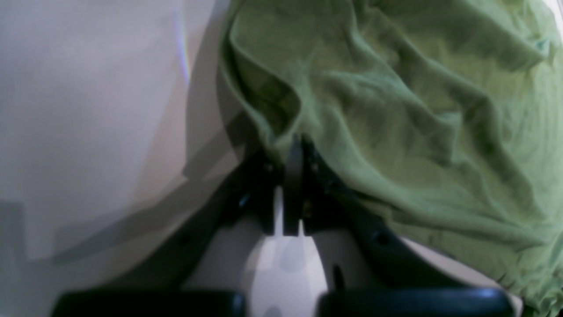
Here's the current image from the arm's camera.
Operator: I need the actual distance from the spot at <11, 100> to the spot at <213, 263>, not the on-screen one.
A: 9.1 centimeters
B: 4.9 centimeters
Robot: A
Operator: I need the actual distance from the spot at <67, 138> to the spot at <189, 157>, not the on-screen one.
A: 8.7 centimeters
B: 4.3 centimeters
C: 2.1 centimeters
Robot: B
Operator: I need the actual distance from the spot at <124, 43> to the spot at <36, 129>, not the on-screen one.
A: 9.6 centimeters
B: 4.5 centimeters
Robot: B
Operator: How far away does the spot at <36, 129> sit from the point where this was shot?
A: 8.3 centimeters
B: 5.4 centimeters
C: 12.9 centimeters
Robot: A
Operator: What is the depth value of the spot at <124, 43>?
A: 4.4 centimeters
B: 2.0 centimeters
C: 9.6 centimeters
Robot: C
Operator: What's the z-distance of the spot at <189, 157> from the camera?
A: 10.8 centimeters
B: 22.8 centimeters
Robot: A
Operator: What's the z-distance of the spot at <352, 284> from the camera?
A: 6.7 centimeters
B: 4.3 centimeters
Robot: A
Operator: Which is farther out, the spot at <67, 138> or the spot at <213, 263>?
A: the spot at <67, 138>
B: the spot at <213, 263>
Robot: A
